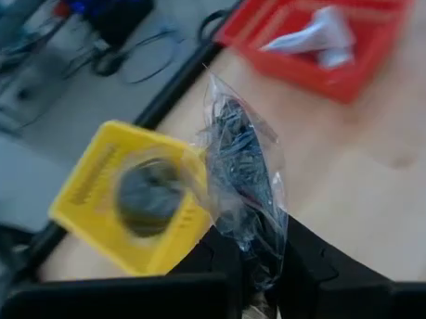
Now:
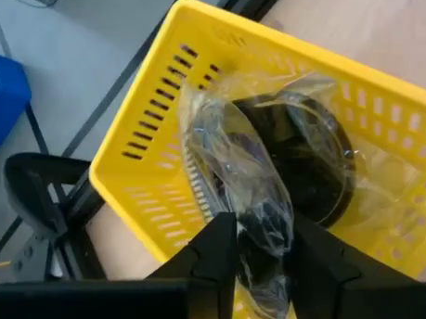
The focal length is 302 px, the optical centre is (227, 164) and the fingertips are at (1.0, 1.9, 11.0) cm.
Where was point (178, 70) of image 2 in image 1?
[107, 159]
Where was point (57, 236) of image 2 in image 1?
[17, 270]
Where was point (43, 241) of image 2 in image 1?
[1, 282]
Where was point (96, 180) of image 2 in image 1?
[60, 213]
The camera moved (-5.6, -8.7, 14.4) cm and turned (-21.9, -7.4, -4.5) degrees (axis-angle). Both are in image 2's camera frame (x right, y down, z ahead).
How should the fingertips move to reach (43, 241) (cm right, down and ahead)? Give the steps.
In image 1: (1, 282)
Lens distortion: small
With the camera's turn undone = (1, 282) rotated by (21.9, 7.4, 4.5) degrees = (64, 143)
Parallax in y = 143 − 241 = -98 px
Pixels from centre = 143 − 164 = -21 px
Depth = (focal length × move down − pixels from centre × move ahead) ÷ parallax = (302 × (-8.7) − (-21) × 14.4) ÷ (-98) = (-2627.4 − (-302.4)) ÷ (-98) = -2325 ÷ (-98) = 23.7 cm
Right of the camera ≈ -14.6 cm
Down from the camera ≈ 6.2 cm
From the fingertips = (right, down, depth) − fingertips = (-14.6, 6.2, 23.7) − (1.0, 1.9, 11.0) = (-15.6, 4.3, 12.7) cm
Would the fingertips close on that exact spot? no
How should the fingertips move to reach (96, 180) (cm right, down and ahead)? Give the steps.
In image 1: (60, 213)
Lens distortion: small
With the camera's turn undone = (60, 213) rotated by (21.9, 7.4, 4.5) degrees = (107, 85)
Parallax in y = 85 − 180 = -95 px
Pixels from centre = 85 − 164 = -79 px
Depth = (focal length × move down − pixels from centre × move ahead) ÷ parallax = (302 × (-8.7) − (-79) × 14.4) ÷ (-95) = (-2627.4 − (-1137.6)) ÷ (-95) = -1489.8 ÷ (-95) = 15.7 cm
Right of the camera = (x − centre x) × depth ÷ focal length = (96 − 227) × 15.7 ÷ 302 = -6.8 cm
Down from the camera = (y − centre y) × depth ÷ focal length = (180 − 164) × 15.7 ÷ 302 = 0.8 cm
From the fingertips = (right, down, depth) − fingertips = (-6.8, 0.8, 15.7) − (1.0, 1.9, 11.0) = (-7.8, -1.1, 4.7) cm
Would the fingertips close on that exact spot? no
